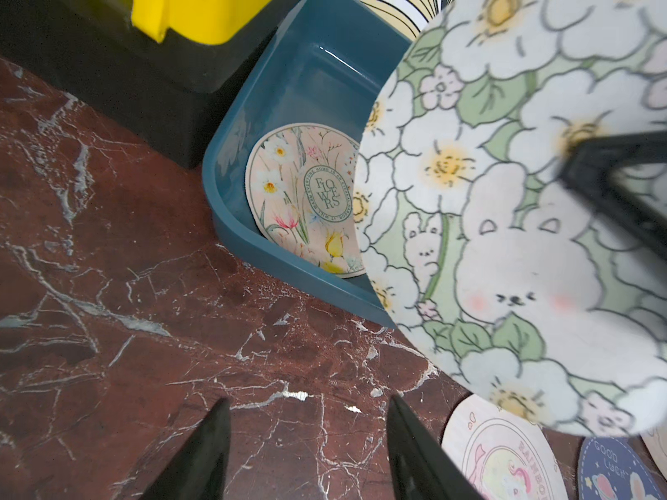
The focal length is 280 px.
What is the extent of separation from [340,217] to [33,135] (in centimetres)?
26.5

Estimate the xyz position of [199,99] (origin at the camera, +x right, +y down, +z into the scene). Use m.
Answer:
(-0.089, -0.093, 0.177)

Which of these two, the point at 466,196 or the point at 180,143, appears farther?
the point at 180,143

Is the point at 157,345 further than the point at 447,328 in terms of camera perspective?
Yes

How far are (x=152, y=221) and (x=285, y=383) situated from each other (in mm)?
164

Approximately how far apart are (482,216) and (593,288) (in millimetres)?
47

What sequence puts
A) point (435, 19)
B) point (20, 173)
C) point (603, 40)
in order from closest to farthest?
1. point (603, 40)
2. point (435, 19)
3. point (20, 173)

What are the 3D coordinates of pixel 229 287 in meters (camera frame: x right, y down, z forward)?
(-0.088, 0.030, 0.228)

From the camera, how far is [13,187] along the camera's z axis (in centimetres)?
17.8

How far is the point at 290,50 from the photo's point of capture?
0.310m

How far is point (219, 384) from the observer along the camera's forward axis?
0.657 feet

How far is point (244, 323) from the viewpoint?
22.4 cm

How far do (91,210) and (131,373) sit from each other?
119 mm

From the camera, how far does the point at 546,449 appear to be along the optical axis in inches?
13.23

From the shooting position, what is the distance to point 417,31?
40.4cm

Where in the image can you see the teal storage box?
[281,264]

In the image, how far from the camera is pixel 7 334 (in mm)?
153

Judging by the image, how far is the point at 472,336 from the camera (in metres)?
0.146
